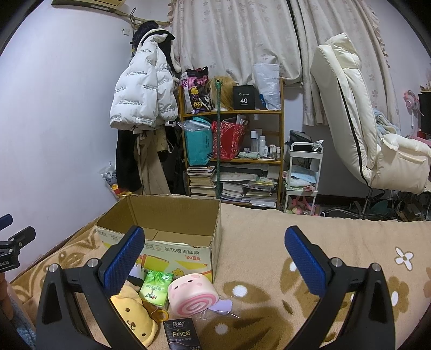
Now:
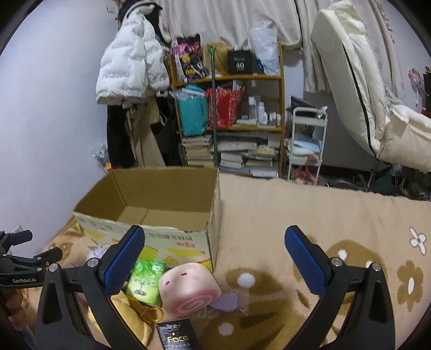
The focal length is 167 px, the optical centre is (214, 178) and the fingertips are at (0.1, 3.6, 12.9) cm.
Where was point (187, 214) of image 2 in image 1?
[192, 236]
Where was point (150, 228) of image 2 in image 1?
[167, 243]
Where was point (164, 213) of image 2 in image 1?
[171, 234]
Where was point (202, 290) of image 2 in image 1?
[205, 293]
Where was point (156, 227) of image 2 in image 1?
[172, 243]
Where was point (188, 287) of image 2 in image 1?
[193, 290]
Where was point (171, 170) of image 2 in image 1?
[179, 198]
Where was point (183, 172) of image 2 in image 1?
[190, 201]
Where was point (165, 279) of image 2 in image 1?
[174, 285]
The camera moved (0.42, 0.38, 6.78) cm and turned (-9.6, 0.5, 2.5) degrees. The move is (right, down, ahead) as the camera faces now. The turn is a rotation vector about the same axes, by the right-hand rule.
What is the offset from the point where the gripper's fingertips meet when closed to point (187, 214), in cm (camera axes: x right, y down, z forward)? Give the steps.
Same point in image 1: (192, 236)
Lens distortion: small
Without the rotation = (192, 236) rotated by (9.6, -0.5, -2.5) degrees = (193, 207)
Shift in y = 207 − 214 = -7 px, too small to triangulate
Estimated depth ≈ 35.2 cm
Right of the camera ≈ -6.0 cm
Down from the camera ≈ 7.8 cm
Offset = (right, down, depth) − fingertips = (-6.0, 7.8, 35.2) − (0.1, 3.6, 12.9) = (-6.1, 4.2, 22.3) cm
Between the fingers? no
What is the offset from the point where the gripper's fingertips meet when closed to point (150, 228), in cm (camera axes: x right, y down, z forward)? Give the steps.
Same point in image 1: (167, 243)
Lens distortion: small
Without the rotation = (167, 243) rotated by (9.6, -0.5, -2.5) degrees = (170, 214)
Shift in x = 170 − 150 = 20 px
Pixels from centre = 170 − 214 = -44 px
Depth = (focal length × move right − pixels from centre × move ahead) / shift = (167 × 0.42 − (-44) × 6.78) / 20 = (70.14 − (-298.32)) / 20 = 368.46 / 20 = 18.4 cm
Right of the camera ≈ -7.7 cm
Down from the camera ≈ 6.0 cm
Offset = (right, down, depth) − fingertips = (-7.7, 6.0, 18.4) − (0.1, 3.6, 12.9) = (-7.8, 2.4, 5.5) cm
Between the fingers? no
